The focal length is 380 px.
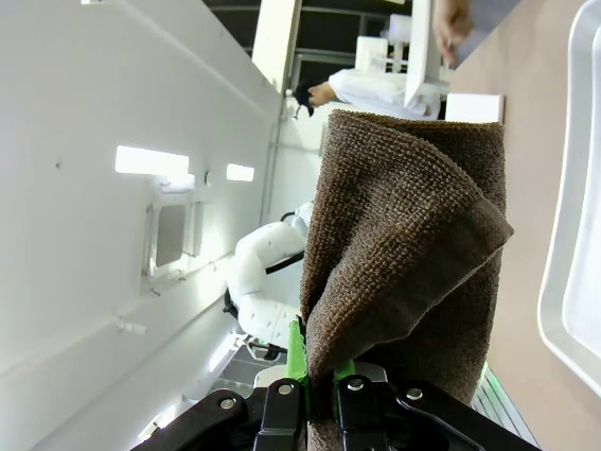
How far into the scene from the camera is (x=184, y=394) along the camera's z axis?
3671mm

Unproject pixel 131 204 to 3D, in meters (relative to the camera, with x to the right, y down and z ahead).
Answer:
(-1.210, -0.152, 2.604)

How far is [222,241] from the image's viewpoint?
14.303 feet

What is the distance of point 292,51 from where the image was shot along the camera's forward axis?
17.938ft

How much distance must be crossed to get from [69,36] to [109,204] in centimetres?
111.5

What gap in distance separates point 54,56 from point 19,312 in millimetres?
1356

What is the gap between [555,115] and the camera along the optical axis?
40.4 cm

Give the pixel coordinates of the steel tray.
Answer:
(577, 208)

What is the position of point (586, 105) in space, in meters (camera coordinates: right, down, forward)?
(0.300, -0.126, 0.314)

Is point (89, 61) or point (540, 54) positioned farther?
point (89, 61)

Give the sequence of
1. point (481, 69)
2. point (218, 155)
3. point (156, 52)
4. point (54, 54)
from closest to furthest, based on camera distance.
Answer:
1. point (481, 69)
2. point (54, 54)
3. point (156, 52)
4. point (218, 155)

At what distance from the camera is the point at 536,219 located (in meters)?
0.447

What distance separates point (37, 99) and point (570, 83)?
7.021ft

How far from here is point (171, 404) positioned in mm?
3351

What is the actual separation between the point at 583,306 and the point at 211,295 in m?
4.173

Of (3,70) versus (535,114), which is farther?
(3,70)

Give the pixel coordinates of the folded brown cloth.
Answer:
[411, 239]

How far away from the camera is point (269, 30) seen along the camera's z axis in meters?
5.239

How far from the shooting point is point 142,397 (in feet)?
9.272
